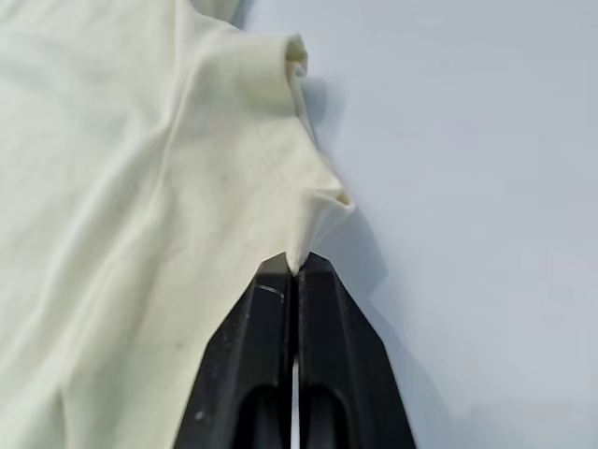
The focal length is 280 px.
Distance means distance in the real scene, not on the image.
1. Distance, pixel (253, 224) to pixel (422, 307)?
65 millimeters
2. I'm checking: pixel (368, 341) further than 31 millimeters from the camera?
yes
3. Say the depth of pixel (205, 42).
121 millimeters
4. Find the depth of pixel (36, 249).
129 millimeters
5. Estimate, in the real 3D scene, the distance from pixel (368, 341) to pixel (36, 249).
151 millimeters
